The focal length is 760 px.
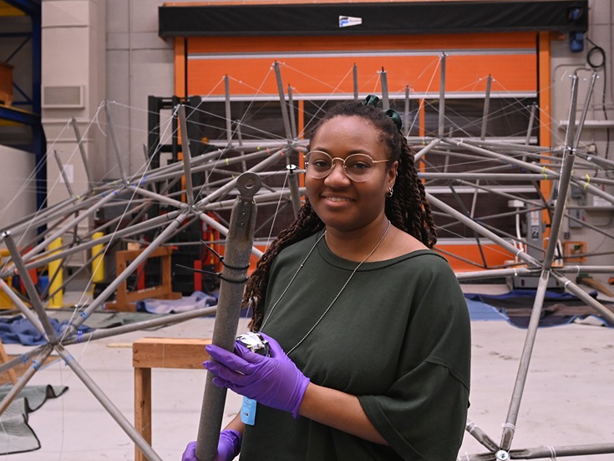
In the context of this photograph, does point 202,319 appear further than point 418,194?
Yes

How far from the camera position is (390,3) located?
1181 centimetres

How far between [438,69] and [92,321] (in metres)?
6.47

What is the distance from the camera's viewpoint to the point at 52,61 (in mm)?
12006

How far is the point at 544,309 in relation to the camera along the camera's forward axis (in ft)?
29.3

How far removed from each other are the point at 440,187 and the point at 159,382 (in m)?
6.65

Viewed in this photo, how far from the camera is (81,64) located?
11902 mm

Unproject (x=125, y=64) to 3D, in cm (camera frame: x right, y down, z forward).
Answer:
(-293, -268, 1258)

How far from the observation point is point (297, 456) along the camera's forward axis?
4.92 ft

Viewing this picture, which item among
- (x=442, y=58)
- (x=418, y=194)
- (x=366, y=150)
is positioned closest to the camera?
(x=366, y=150)

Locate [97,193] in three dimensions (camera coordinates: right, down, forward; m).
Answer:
(-1.78, -0.31, 6.61)

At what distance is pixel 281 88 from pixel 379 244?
3.94 m

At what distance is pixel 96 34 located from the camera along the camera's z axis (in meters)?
12.2

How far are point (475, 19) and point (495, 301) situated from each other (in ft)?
14.7

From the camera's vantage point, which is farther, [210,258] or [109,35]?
[109,35]

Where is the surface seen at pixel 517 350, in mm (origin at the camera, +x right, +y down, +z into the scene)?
(1949, 1113, 6944)

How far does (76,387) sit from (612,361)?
4392mm

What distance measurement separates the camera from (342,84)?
1192cm

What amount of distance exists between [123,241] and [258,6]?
416 cm

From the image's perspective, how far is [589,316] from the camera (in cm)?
847

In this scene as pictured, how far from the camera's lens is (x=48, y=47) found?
12.0 m

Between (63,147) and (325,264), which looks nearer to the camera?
(325,264)

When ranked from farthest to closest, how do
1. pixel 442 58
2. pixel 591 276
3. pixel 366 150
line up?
pixel 591 276
pixel 442 58
pixel 366 150
